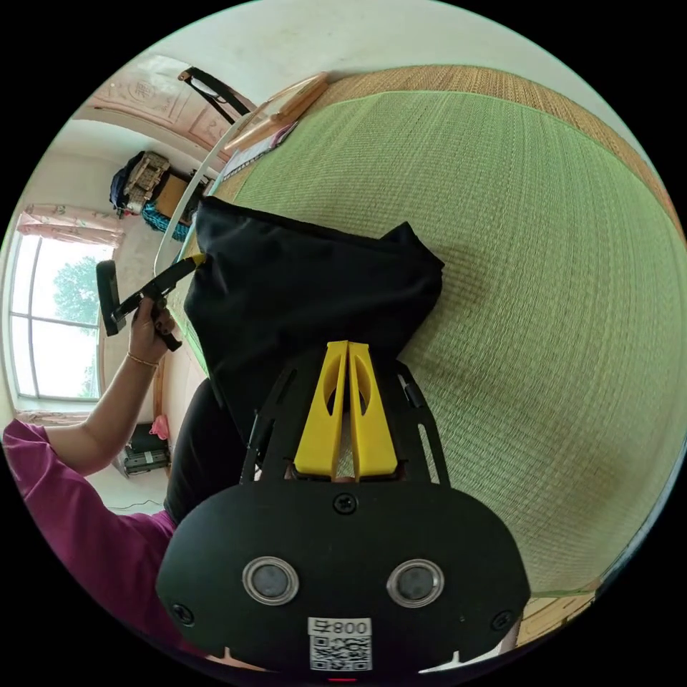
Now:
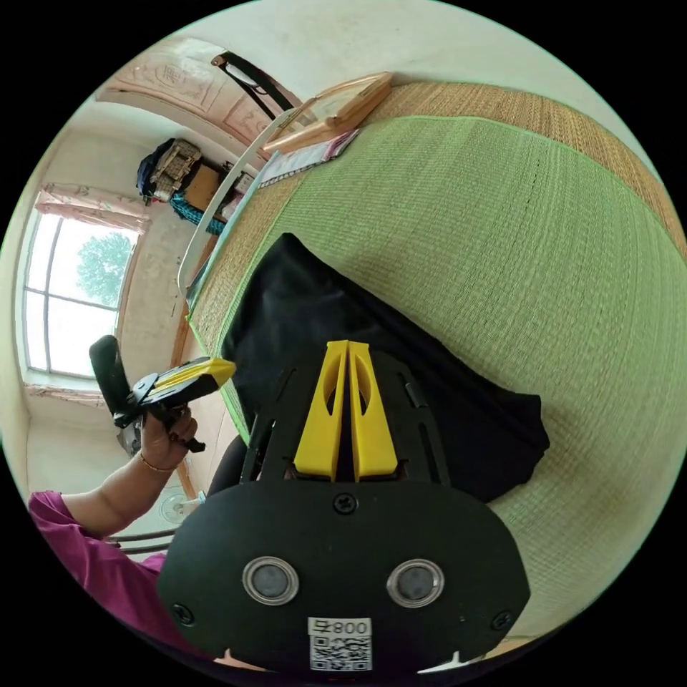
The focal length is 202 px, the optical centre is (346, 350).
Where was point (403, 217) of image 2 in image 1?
[320, 167]
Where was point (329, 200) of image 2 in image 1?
[273, 173]
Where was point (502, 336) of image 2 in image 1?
[388, 209]
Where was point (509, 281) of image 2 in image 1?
[391, 178]
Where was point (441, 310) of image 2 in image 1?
[342, 209]
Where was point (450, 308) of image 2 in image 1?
[349, 206]
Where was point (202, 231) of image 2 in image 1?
[174, 224]
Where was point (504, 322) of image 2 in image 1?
[389, 200]
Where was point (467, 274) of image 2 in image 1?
[360, 184]
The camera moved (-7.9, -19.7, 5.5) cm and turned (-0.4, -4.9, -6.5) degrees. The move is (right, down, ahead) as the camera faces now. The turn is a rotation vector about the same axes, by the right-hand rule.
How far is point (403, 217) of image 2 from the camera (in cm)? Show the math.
Match in image 1: (320, 167)
Lens distortion: too large to triangulate
Depth by eye ≈ 29.4 cm
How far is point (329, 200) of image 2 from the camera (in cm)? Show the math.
Match in image 1: (273, 173)
Lens distortion: too large to triangulate
Depth by eye ≈ 39.6 cm
